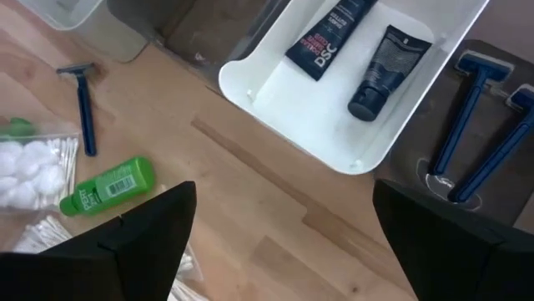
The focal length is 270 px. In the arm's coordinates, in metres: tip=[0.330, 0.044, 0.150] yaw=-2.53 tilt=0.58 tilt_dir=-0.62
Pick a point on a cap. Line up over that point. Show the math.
Cap: at (368, 101)
Where the gripper would land: (313, 199)
Gap right in the image: about 0.052 m
Gap up in the image: about 0.084 m
Image right, in the arm's axes = (cos(yaw), sin(yaw)) = (cos(-2.53), sin(-2.53)) = (-0.819, -0.574)
Image up, in the arm's axes = (-sin(yaw), cos(yaw)) = (0.574, -0.819)
Move = gap right * image right + gap up * image up = 0.052 * (-0.819, -0.574) + 0.084 * (0.574, -0.819) = (0.006, -0.099) m
Goal = tip + move = (0.330, 0.044) + (0.006, -0.099) = (0.336, -0.055) m
Distance to move = sqrt(0.006^2 + (-0.099)^2) = 0.099 m
Lined up before moving (within 0.02 m)? 0.099 >= 0.02, so no
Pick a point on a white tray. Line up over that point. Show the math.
White tray: at (297, 104)
Where the gripper would land: (313, 199)
Gap right in the image: about -0.014 m
Gap up in the image: about 0.095 m
Image right, in the arm's axes = (cos(yaw), sin(yaw)) = (cos(-2.53), sin(-2.53)) = (-0.819, -0.574)
Image up, in the arm's axes = (-sin(yaw), cos(yaw)) = (0.574, -0.819)
Move = gap right * image right + gap up * image up = -0.014 * (-0.819, -0.574) + 0.095 * (0.574, -0.819) = (0.066, -0.070) m
Goal = tip + move = (0.330, 0.044) + (0.066, -0.070) = (0.396, -0.026) m
Distance to move = sqrt(0.066^2 + (-0.070)^2) = 0.096 m
Lined up before moving (within 0.02 m)? 0.096 >= 0.02, so no
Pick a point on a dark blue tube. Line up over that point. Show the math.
Dark blue tube: at (312, 53)
Where the gripper would land: (313, 199)
Gap right in the image: about 0.004 m
Gap up in the image: about 0.145 m
Image right, in the arm's axes = (cos(yaw), sin(yaw)) = (cos(-2.53), sin(-2.53)) = (-0.819, -0.574)
Image up, in the arm's axes = (-sin(yaw), cos(yaw)) = (0.574, -0.819)
Move = gap right * image right + gap up * image up = 0.004 * (-0.819, -0.574) + 0.145 * (0.574, -0.819) = (0.080, -0.121) m
Goal = tip + move = (0.330, 0.044) + (0.080, -0.121) = (0.410, -0.077) m
Distance to move = sqrt(0.080^2 + (-0.121)^2) = 0.145 m
Lined up before moving (within 0.02 m)? 0.145 >= 0.02, so no
